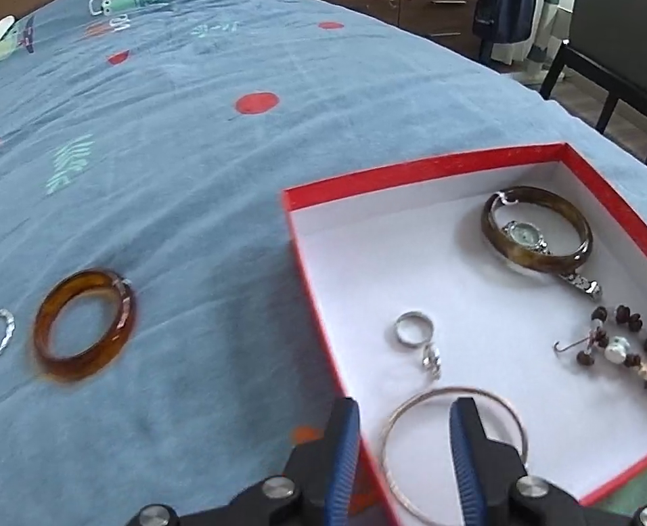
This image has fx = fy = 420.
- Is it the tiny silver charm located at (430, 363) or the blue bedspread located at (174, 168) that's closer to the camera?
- The tiny silver charm.
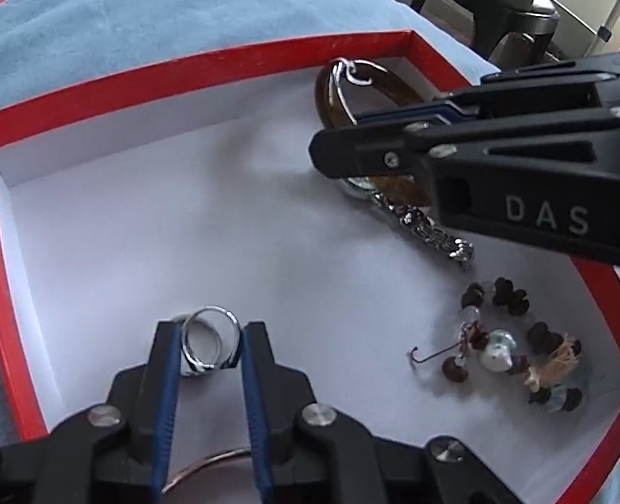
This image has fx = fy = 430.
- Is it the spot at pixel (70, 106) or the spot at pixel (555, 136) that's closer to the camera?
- The spot at pixel (555, 136).
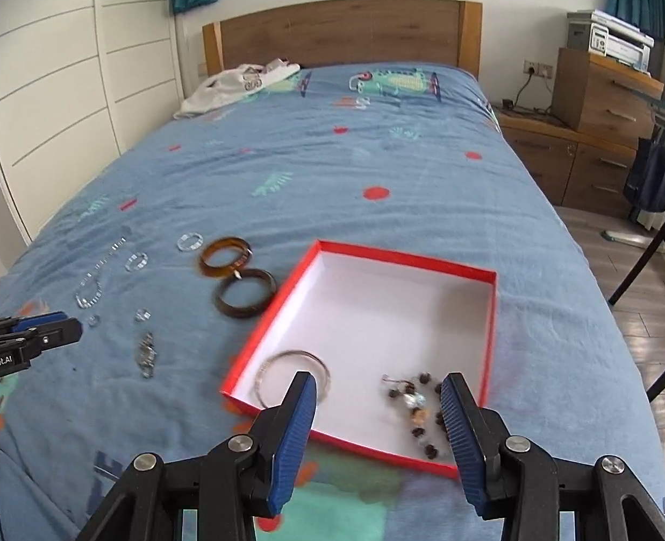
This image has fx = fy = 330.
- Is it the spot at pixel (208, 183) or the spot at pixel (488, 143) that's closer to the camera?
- The spot at pixel (208, 183).
